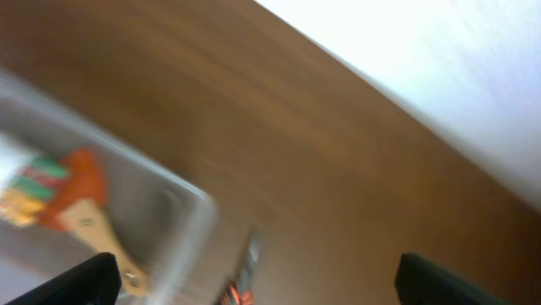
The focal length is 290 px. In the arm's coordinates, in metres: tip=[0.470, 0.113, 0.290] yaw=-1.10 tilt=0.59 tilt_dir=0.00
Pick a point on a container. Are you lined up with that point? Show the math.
Container: at (160, 210)
Where the gripper would land: (189, 206)
Gap right in the image ~ -0.036 m
Gap up in the image ~ -0.004 m
Image right, in the arm's axes = (cos(yaw), sin(yaw)) = (cos(-1.10), sin(-1.10)) = (0.454, -0.891)
Image up, in the arm's axes = (-sin(yaw), cos(yaw)) = (0.891, 0.454)
Move = gap right * image right + gap up * image up = -0.036 * (0.454, -0.891) + (-0.004) * (0.891, 0.454) = (-0.020, 0.030) m
New position = tip + move = (0.470, 0.113) + (-0.020, 0.030) = (0.450, 0.143) m
Distance to move = sqrt((-0.020)**2 + 0.030**2) = 0.036 m
Lined up (within 0.02 m)? 0.036 >= 0.02, so no
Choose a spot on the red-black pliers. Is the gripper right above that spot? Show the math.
Red-black pliers: at (236, 297)
Where the gripper would land: (189, 206)
Gap right in the image ~ 0.064 m
Gap up in the image ~ -0.121 m
Image right, in the arm's axes = (cos(yaw), sin(yaw)) = (cos(-1.10), sin(-1.10)) = (0.454, -0.891)
Image up, in the arm's axes = (-sin(yaw), cos(yaw)) = (0.891, 0.454)
Move = gap right * image right + gap up * image up = 0.064 * (0.454, -0.891) + (-0.121) * (0.891, 0.454) = (-0.079, -0.112) m
New position = tip + move = (0.470, 0.113) + (-0.079, -0.112) = (0.391, 0.001) m
Distance to move = sqrt((-0.079)**2 + (-0.112)**2) = 0.137 m
Lined up (within 0.02 m)? 0.137 >= 0.02, so no
